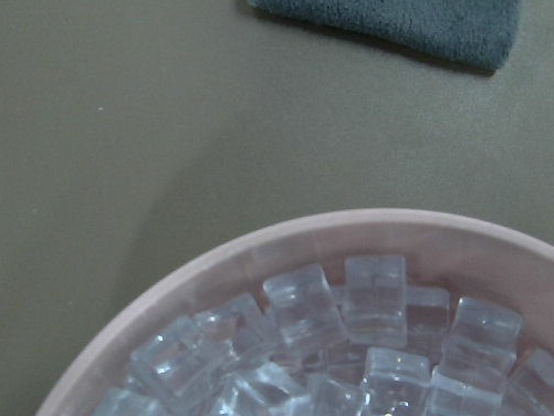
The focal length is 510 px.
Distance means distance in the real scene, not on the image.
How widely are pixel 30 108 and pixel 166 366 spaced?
0.138 metres

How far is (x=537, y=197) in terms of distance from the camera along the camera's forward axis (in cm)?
23.4

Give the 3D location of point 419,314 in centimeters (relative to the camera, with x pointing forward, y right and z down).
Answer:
(18.3, 5.2, 3.9)

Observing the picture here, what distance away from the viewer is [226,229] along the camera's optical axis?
9.06 inches

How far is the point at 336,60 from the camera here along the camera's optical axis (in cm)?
23.9

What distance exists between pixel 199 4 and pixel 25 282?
0.484 ft

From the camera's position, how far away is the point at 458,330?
0.595 feet

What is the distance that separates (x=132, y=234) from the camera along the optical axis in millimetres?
229

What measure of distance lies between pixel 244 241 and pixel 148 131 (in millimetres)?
84

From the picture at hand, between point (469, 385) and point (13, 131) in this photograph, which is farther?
point (13, 131)

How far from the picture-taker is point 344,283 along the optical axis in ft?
0.605

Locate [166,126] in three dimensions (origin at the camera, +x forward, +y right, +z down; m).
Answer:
(0.235, -0.050, -0.037)

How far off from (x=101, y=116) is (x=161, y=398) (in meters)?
0.130

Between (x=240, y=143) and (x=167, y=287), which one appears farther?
(x=240, y=143)

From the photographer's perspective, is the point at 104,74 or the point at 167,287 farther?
the point at 104,74

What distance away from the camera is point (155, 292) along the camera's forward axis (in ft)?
0.578

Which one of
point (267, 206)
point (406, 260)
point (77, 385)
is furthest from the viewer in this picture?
point (267, 206)

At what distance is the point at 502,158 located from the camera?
0.236 m

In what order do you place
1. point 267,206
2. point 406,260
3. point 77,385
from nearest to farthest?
point 77,385, point 406,260, point 267,206

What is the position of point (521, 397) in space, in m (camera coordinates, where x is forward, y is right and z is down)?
(0.176, 0.086, 0.067)

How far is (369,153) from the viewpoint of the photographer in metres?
0.235

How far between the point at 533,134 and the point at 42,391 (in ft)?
0.818

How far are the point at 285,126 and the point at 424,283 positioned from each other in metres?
0.096
